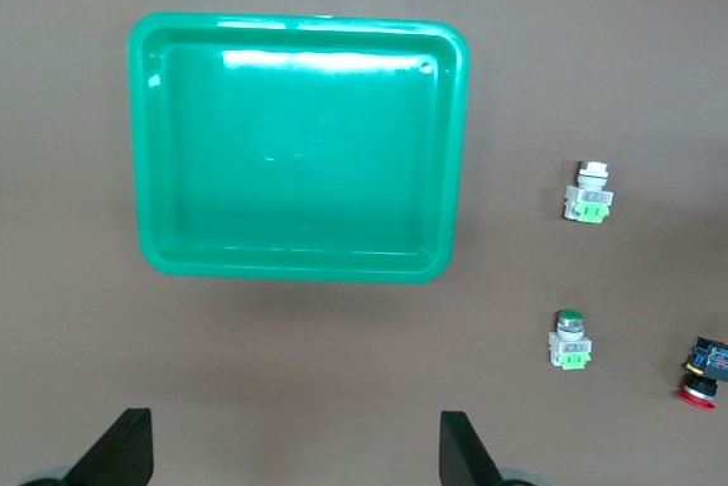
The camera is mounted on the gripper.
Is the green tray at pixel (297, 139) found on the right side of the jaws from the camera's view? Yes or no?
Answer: No
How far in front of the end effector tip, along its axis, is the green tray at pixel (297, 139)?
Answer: The green tray at pixel (297, 139): 0.369 m.
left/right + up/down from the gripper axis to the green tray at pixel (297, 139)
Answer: The gripper should go 0.023 m to the left and 0.133 m up.
